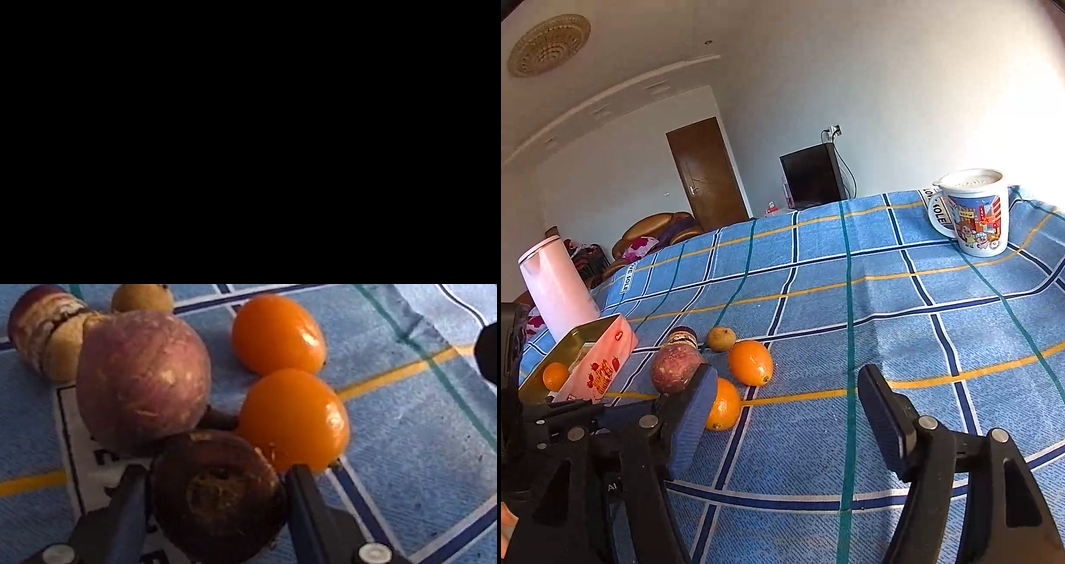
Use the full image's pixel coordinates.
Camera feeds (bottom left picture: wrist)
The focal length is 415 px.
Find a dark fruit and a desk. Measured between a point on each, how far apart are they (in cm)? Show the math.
Dark fruit: at (219, 508), depth ≈ 10.7 cm
Desk: at (432, 288), depth ≈ 24.9 cm
Offset across the image ≈ 17.2 cm
Depth offset = 24.9 - 10.7 = 14.2 cm
Straight-line distance = sqrt(offset across the image^2 + depth offset^2) = sqrt(17.2^2 + 14.2^2) = 22.3 cm
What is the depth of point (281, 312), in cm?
16.5
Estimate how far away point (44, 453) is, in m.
0.14
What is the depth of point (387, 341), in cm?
20.2
